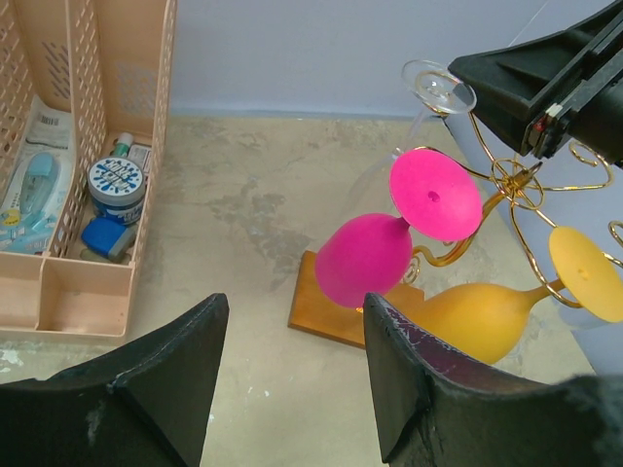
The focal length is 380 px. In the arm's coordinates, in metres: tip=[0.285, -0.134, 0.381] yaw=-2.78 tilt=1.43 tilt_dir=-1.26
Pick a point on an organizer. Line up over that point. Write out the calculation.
Organizer: at (93, 57)
Spot straight below the gripper: (194, 424)
Gap right in the picture ≈ -0.191 m
Gap up in the picture ≈ 0.349 m
Picture right, in the arm's axes = (cos(yaw), sin(yaw)) = (cos(-2.78), sin(-2.78)) = (-0.935, -0.354)
Picture up, in the arm's axes = (-sin(yaw), cos(yaw)) = (0.354, -0.935)
Move = gap right × picture right + gap up × picture up = -0.191 × (-0.935, -0.354) + 0.349 × (0.354, -0.935) = (0.302, -0.259) m
Goal = tip + move = (0.285, -0.134) + (0.302, -0.259) = (0.587, -0.393) m
Distance to move = √(0.302² + (-0.259)²) = 0.398 m
Already lined up (within 0.02 m)? 0.398 ≥ 0.02, so no
